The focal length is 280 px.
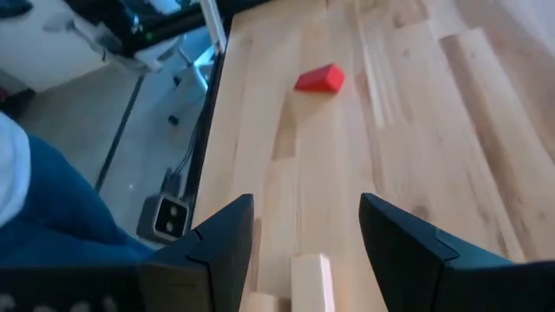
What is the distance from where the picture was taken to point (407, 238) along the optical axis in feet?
0.234

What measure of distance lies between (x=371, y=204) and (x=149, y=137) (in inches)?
77.65

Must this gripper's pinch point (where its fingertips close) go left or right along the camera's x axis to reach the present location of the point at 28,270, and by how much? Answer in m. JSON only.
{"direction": "left", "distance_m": 0.043}

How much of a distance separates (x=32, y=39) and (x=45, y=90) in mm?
668

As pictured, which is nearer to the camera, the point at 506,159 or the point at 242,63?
the point at 506,159

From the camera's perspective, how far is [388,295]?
0.083 meters

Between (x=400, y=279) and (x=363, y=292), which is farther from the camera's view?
(x=363, y=292)

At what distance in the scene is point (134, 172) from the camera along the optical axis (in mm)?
1726

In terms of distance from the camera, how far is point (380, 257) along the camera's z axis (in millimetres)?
87

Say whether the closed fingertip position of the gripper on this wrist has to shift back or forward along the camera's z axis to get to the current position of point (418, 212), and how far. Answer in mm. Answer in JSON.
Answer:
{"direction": "forward", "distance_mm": 141}

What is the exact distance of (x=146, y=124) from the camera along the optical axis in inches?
76.04

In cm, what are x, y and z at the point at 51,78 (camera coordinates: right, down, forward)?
(-232.4, -79.1, 278.9)

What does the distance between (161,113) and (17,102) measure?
2406 mm

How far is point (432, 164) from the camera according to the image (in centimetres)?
26.6

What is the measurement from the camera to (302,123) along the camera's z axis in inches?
13.81

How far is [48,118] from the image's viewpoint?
2581mm

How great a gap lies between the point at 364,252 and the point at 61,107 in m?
3.209

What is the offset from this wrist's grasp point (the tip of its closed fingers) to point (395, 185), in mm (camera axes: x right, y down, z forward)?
(98, 8, 160)

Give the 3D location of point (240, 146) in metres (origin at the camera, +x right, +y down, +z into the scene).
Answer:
(-0.056, -0.015, 0.371)

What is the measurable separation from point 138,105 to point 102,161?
0.482 meters

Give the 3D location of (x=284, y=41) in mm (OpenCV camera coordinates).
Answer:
(3, -187, 451)

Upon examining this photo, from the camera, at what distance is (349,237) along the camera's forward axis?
0.262 meters

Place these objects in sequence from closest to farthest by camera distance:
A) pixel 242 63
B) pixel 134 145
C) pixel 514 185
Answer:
pixel 514 185, pixel 242 63, pixel 134 145

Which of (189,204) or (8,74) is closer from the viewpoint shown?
(189,204)

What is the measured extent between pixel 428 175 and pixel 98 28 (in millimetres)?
693

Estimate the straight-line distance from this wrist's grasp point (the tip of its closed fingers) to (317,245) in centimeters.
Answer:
17.4

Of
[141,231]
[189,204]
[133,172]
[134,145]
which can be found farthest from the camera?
[134,145]
